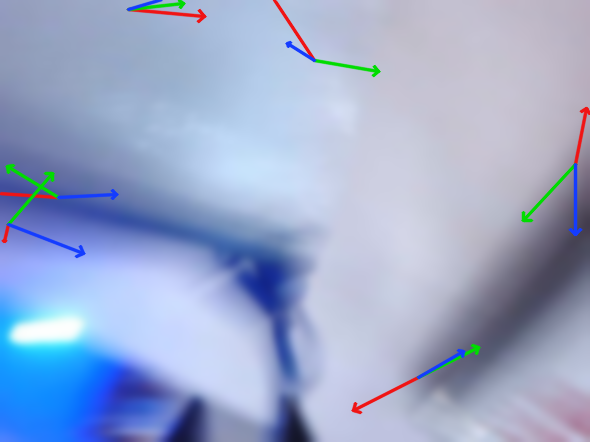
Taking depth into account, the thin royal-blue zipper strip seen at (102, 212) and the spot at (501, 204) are 6 inches apart.
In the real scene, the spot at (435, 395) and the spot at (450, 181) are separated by 4 inches, point to point.
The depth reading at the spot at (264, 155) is 7 inches.
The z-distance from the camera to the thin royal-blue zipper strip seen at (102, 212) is 7 inches.
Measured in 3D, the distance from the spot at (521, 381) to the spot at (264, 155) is 5 inches.
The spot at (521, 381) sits 8 inches from the camera.
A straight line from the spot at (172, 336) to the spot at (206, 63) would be 4 inches long.
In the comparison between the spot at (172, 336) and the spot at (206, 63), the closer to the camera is the spot at (206, 63).
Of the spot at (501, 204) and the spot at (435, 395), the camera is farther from the spot at (435, 395).
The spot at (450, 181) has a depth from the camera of 7 inches.
